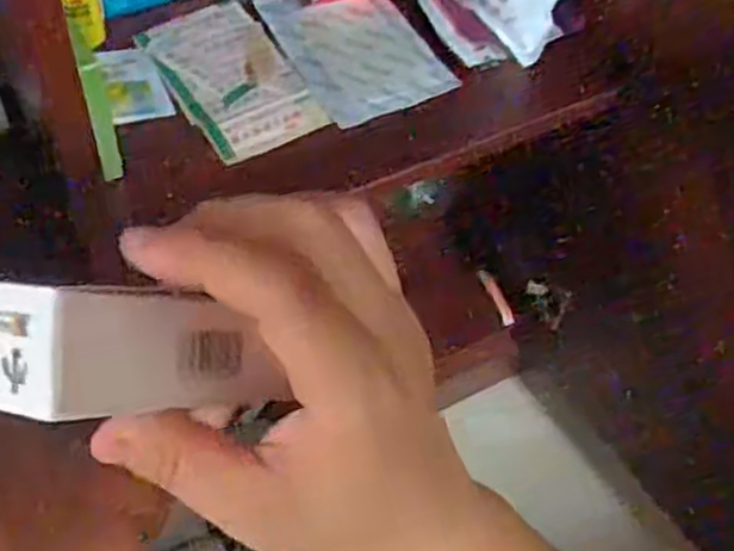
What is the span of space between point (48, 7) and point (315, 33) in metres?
0.188

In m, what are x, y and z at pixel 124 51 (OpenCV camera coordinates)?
(-0.170, -0.154, 0.608)

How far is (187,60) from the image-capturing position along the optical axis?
60.9 cm

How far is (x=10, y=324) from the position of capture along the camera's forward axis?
209 mm

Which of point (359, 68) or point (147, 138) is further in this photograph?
point (359, 68)

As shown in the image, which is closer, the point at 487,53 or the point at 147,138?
the point at 147,138

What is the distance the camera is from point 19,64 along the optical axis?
545 mm

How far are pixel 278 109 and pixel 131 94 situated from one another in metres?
0.099

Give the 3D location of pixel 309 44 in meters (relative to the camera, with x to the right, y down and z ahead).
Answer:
(-0.043, -0.164, 0.632)

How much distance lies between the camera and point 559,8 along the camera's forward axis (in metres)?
0.638

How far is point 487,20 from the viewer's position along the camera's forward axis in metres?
0.661

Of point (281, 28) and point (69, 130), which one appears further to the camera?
point (281, 28)

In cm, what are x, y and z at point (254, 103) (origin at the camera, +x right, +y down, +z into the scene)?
(-7.8, -11.6, 59.6)

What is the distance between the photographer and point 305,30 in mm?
637

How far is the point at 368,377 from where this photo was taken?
21.3 centimetres

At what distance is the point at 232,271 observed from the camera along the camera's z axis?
202mm

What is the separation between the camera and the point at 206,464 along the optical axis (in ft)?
0.740

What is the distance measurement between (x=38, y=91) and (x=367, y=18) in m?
0.241

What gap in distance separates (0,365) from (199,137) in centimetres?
38.4

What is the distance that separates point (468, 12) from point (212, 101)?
0.708 ft

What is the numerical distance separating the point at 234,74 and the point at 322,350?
43.8 cm
